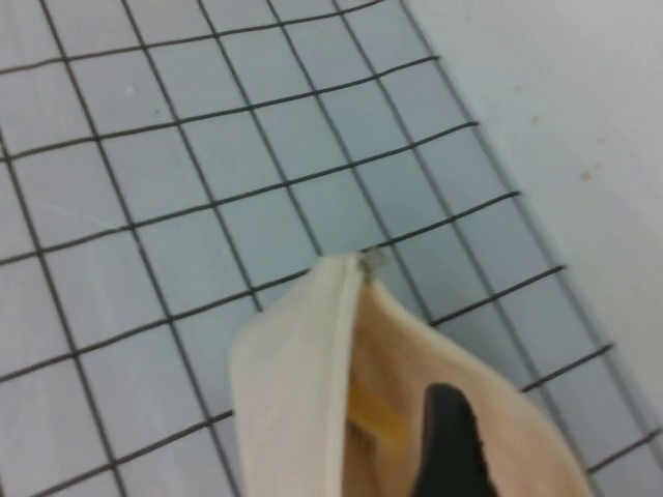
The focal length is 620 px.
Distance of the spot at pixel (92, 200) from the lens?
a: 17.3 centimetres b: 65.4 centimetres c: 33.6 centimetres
c
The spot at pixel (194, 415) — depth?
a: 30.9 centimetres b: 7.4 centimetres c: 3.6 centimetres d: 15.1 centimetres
a
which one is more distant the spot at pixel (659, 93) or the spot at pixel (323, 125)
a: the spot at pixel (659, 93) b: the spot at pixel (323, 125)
b
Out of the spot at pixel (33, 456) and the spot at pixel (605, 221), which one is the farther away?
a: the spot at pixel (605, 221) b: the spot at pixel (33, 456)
a
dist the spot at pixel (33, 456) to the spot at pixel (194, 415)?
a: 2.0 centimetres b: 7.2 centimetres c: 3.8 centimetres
b
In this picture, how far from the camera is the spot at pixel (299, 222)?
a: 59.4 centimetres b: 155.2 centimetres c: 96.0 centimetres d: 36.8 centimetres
d
